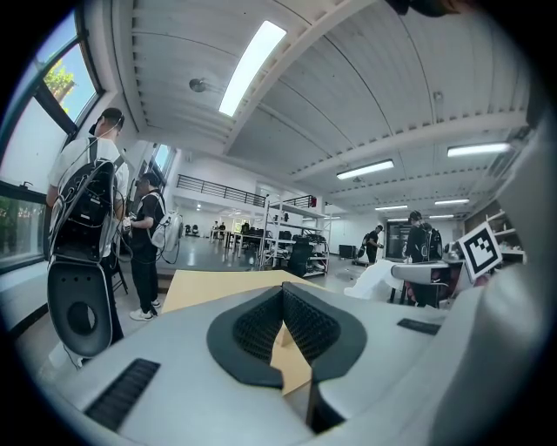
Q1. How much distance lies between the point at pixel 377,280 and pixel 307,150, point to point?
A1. 8.8 ft

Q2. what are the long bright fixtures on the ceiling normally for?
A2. lighting the room

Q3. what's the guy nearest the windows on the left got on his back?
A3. a black backpack-style rig

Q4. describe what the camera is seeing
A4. A fisheye view of a bright, white industrial-style workspace with several people standing around, shelving in the background, and a gripper with dark textured fingers in the foreground.

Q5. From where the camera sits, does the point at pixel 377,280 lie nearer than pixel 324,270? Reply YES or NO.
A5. YES

